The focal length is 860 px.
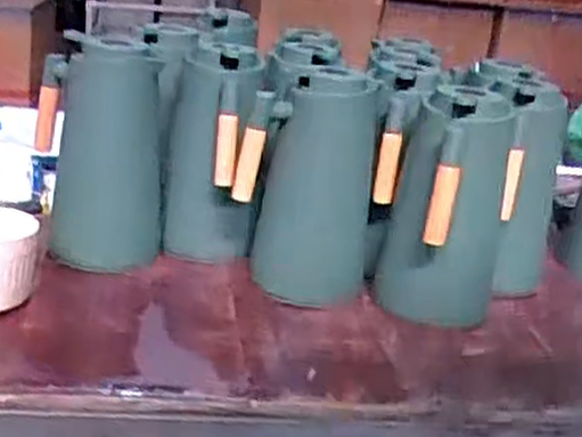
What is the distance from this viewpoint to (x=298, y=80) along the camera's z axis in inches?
38.97

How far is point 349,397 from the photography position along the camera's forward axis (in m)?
0.832

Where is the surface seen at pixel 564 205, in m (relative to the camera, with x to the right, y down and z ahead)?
(0.432, -0.020, 1.406)

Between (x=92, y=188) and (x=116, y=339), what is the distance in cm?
33.9

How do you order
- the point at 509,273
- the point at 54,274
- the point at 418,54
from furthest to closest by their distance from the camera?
the point at 509,273 > the point at 418,54 > the point at 54,274

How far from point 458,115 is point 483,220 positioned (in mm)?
225

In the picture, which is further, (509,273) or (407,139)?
(509,273)

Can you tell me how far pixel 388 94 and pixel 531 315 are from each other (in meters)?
0.322

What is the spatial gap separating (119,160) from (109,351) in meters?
0.326

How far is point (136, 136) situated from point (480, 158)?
1.374ft

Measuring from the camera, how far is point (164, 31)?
3.704 feet

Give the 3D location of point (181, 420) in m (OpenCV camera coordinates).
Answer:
(-0.096, 0.178, 0.757)

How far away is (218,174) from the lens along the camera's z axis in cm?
99.9

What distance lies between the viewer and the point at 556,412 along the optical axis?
0.827 m

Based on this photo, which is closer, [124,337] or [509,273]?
[124,337]

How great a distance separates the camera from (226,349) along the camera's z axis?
0.866 metres

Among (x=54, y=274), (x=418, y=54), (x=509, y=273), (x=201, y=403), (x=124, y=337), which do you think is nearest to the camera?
(x=201, y=403)

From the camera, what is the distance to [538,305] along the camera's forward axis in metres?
1.086

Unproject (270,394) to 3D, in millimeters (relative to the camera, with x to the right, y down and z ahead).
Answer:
(-19, 158, 780)

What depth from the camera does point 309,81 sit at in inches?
38.96

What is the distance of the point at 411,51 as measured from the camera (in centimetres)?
112.3

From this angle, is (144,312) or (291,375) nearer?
(291,375)

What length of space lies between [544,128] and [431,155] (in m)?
0.160
